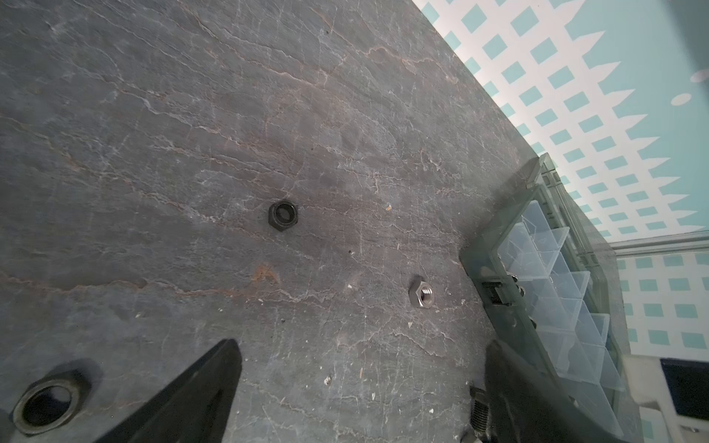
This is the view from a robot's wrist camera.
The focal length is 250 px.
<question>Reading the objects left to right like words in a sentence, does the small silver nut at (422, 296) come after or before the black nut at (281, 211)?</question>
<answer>after</answer>
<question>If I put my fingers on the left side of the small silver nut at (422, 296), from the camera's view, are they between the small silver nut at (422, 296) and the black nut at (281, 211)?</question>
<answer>yes</answer>
